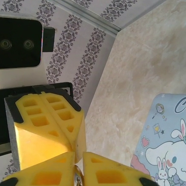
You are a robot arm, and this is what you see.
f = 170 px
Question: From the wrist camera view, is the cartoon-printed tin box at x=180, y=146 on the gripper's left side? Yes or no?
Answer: no

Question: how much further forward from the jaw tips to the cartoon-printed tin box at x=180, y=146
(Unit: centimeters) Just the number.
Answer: 8.0

